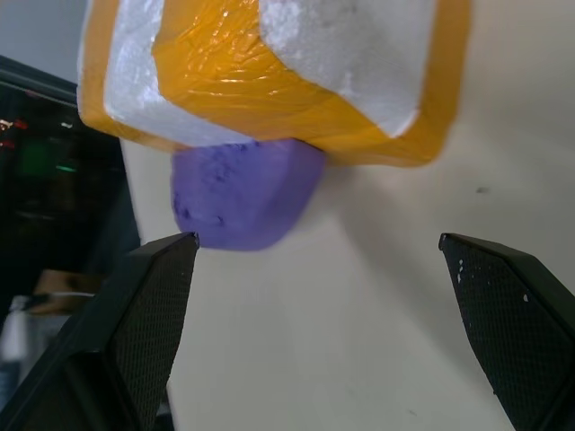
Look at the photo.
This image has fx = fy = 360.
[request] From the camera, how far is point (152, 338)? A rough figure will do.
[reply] 7 centimetres
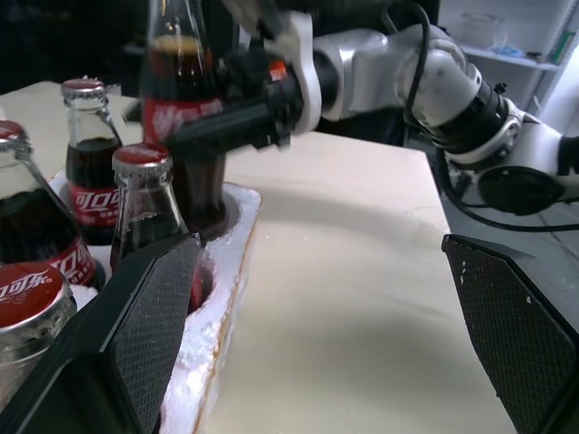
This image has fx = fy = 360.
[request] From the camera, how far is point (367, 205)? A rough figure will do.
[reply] 51 centimetres
